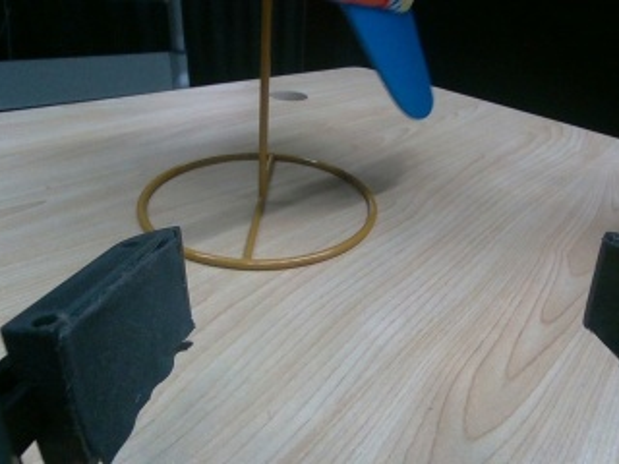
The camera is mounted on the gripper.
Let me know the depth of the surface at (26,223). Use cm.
26.4 cm
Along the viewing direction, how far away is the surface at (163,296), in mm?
83 mm
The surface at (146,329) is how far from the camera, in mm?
77 mm
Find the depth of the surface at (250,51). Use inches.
98.4 in
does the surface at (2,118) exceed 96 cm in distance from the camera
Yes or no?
No
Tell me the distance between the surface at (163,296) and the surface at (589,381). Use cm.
18.8 cm
